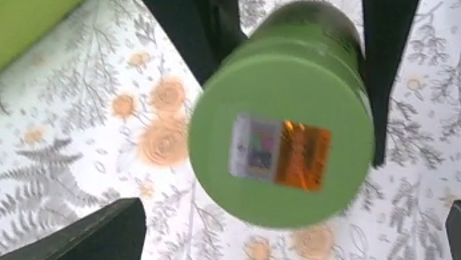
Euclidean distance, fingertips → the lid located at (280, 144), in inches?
Roughly 1 inch.

